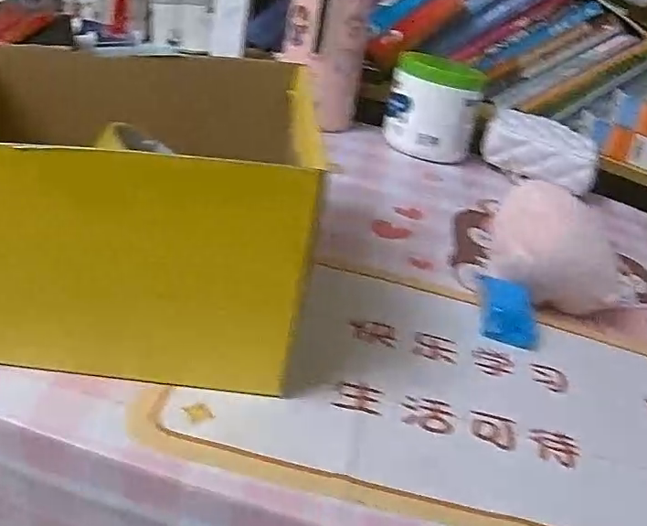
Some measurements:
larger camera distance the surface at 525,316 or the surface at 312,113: The surface at 525,316.
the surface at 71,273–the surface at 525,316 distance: 11 inches.
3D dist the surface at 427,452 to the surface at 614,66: 26 inches.
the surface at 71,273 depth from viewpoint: 11 inches.
